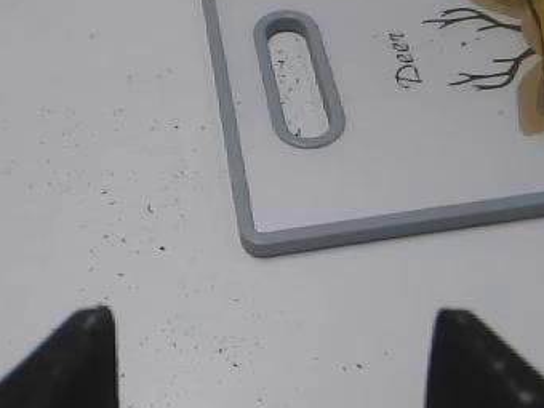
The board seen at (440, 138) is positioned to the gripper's right.
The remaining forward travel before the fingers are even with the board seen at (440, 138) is twelve inches.
